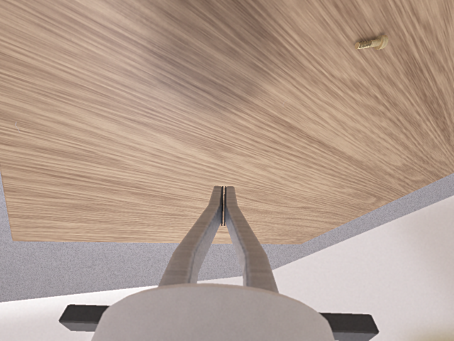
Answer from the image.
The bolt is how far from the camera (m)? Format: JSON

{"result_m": 0.156}

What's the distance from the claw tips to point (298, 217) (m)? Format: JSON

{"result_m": 0.379}

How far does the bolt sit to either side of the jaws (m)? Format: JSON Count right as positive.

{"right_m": 0.116}

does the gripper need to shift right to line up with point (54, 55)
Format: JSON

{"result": false}

